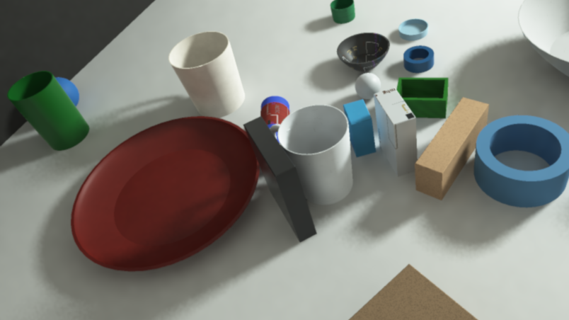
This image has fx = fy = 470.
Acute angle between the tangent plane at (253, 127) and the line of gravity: 90°
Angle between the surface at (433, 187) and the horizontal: 90°
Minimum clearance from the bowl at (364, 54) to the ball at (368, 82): 1.0 inches
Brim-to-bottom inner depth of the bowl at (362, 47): 1.1 inches
